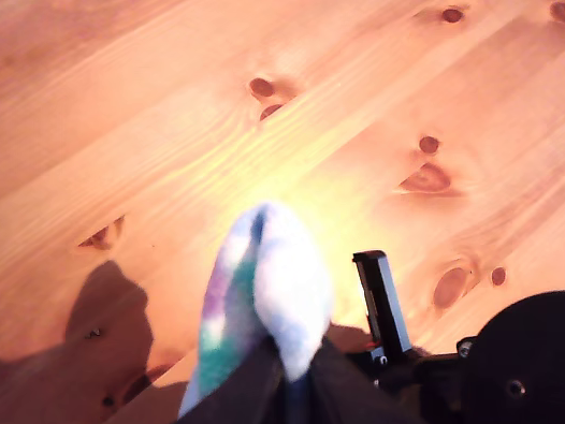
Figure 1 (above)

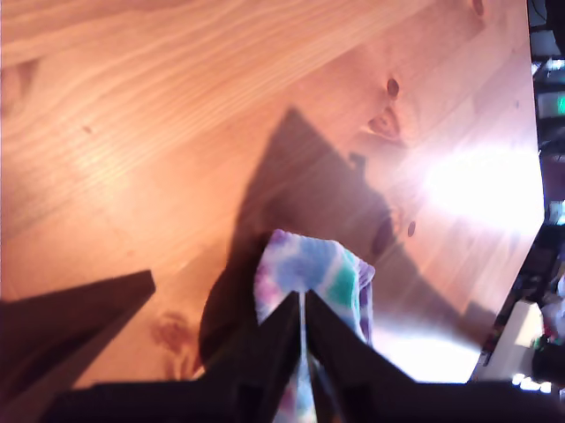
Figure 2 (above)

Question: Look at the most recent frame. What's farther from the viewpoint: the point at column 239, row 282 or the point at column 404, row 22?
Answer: point at column 404, row 22

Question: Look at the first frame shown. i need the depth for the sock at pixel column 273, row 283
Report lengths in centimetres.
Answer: 10.9

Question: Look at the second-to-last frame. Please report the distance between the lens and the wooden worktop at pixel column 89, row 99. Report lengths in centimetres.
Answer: 30.8

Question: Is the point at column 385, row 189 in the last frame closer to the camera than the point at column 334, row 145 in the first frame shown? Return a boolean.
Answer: True

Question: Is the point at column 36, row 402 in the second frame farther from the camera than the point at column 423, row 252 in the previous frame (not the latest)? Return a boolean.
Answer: False

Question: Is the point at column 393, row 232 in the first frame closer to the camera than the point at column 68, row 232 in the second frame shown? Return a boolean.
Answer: False

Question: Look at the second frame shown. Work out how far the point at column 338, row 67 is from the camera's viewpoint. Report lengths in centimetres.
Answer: 23.9

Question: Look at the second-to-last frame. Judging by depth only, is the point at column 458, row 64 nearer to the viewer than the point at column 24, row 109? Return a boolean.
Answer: False

